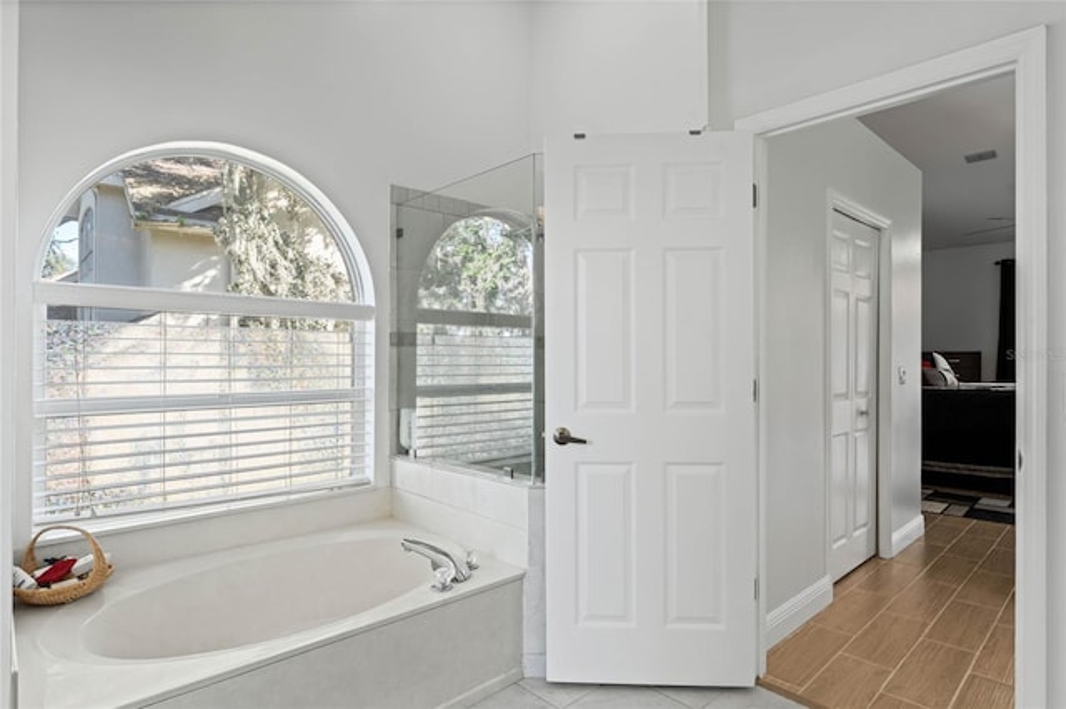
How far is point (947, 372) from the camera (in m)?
5.90
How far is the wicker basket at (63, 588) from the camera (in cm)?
202.0
